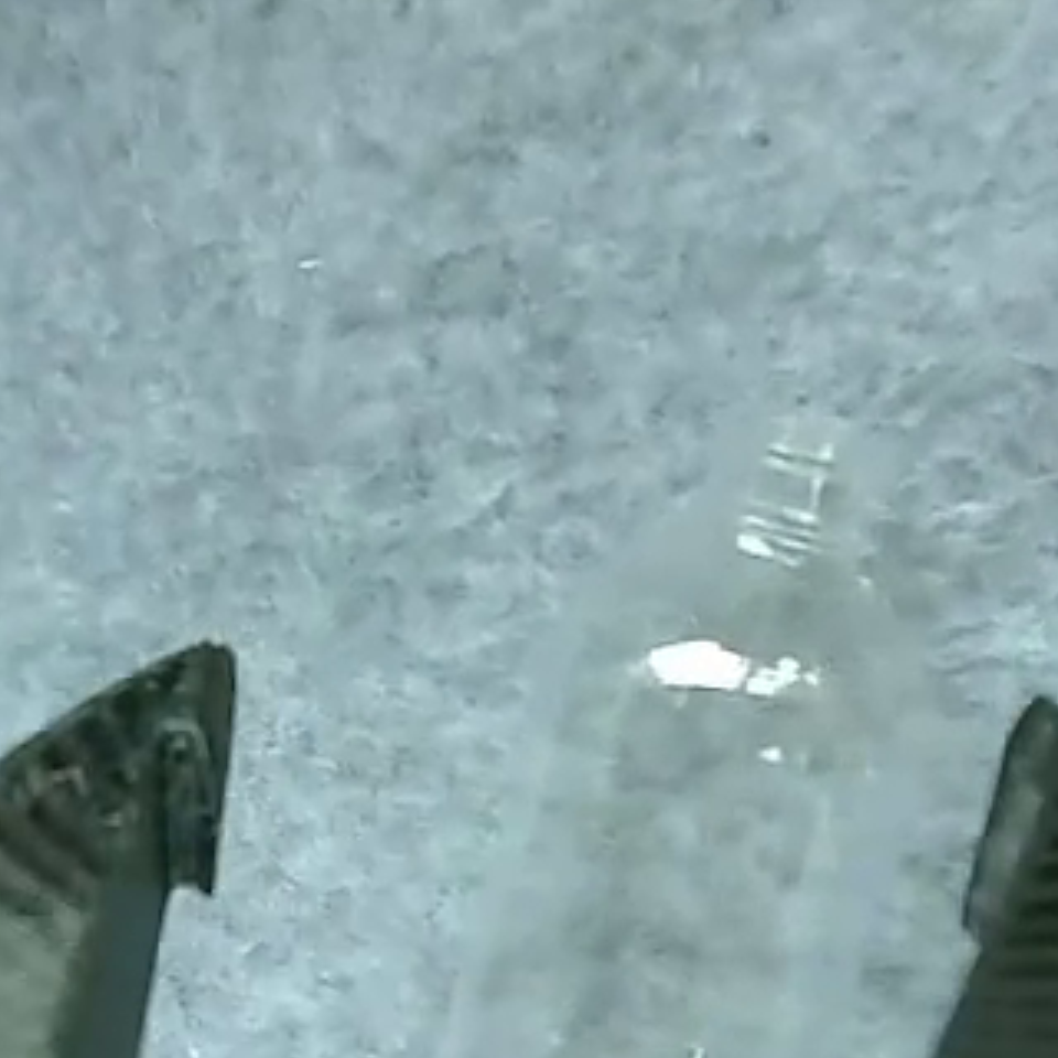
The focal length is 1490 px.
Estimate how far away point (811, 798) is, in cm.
18.0
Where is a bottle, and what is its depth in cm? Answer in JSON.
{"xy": [666, 934], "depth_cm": 19.0}
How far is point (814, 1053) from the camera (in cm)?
18.2
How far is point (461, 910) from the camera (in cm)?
20.3
